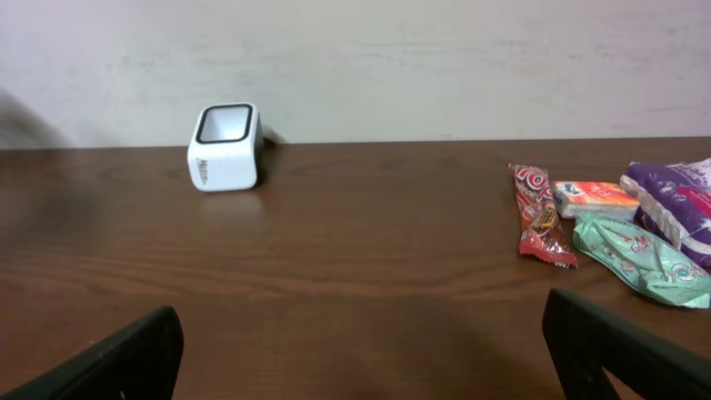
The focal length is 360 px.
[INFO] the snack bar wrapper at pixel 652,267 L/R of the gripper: right
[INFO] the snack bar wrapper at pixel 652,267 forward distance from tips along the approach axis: 17 cm
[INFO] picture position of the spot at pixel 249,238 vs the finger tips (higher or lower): higher
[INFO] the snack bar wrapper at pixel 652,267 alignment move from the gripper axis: right by 25 cm, down by 10 cm
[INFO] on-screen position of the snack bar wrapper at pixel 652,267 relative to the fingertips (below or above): above
